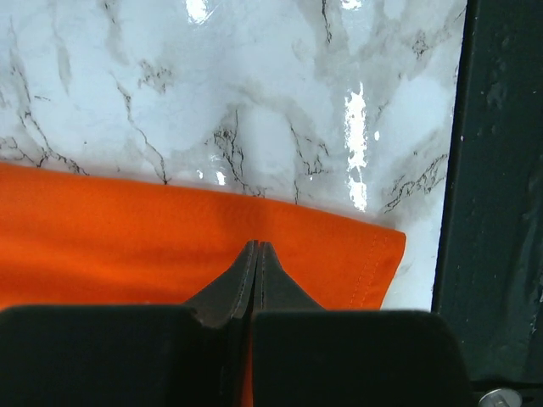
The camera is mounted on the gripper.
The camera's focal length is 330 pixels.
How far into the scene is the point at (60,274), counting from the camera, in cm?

17.5

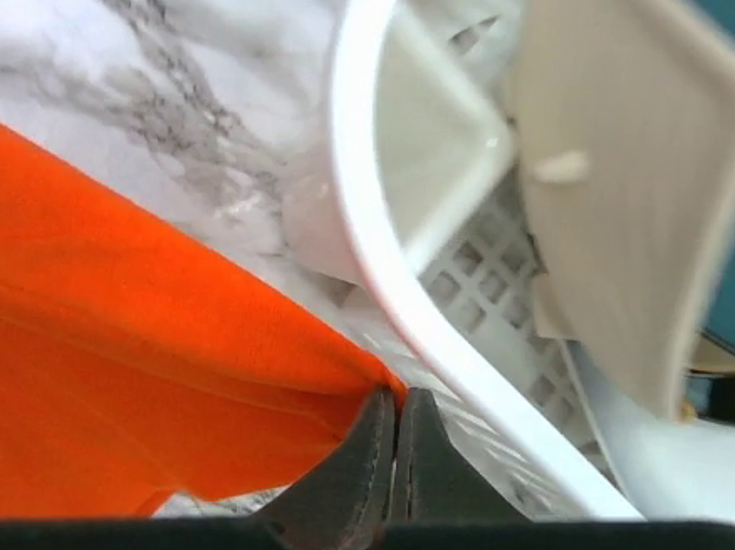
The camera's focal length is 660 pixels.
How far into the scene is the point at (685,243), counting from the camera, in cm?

15.8

